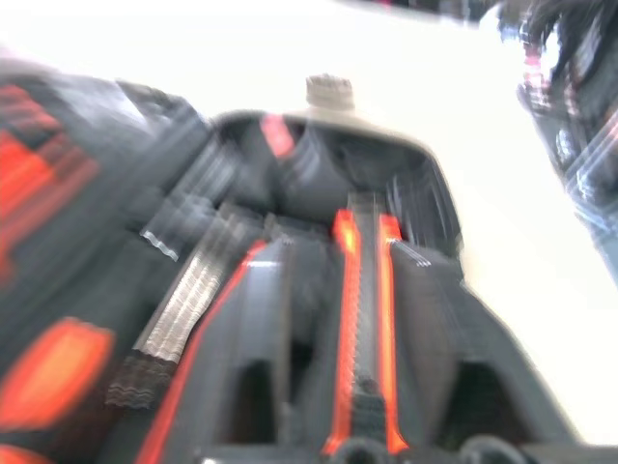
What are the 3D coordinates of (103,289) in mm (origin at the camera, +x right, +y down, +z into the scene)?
(-109, 29, 203)

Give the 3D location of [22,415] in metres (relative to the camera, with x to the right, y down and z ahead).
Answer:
(-0.121, 0.077, 0.160)

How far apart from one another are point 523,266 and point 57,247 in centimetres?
27.7

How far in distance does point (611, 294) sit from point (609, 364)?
0.186ft

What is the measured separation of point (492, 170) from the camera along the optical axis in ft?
0.998

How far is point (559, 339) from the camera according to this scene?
0.185 metres

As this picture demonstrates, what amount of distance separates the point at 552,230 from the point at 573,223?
0.023m

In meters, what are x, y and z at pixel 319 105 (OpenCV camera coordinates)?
(0.011, -0.122, 0.360)

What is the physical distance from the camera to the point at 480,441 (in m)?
0.075

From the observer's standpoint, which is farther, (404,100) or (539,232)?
(404,100)

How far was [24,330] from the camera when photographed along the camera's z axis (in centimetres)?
18.8

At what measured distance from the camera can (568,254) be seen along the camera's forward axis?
0.240 metres

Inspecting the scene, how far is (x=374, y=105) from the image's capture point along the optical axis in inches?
15.22

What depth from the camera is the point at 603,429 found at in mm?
151

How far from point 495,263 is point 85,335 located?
229mm

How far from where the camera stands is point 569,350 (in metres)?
0.181

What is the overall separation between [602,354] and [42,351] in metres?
0.270

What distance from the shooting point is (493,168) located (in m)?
0.306

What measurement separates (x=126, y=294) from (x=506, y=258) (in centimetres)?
21.9
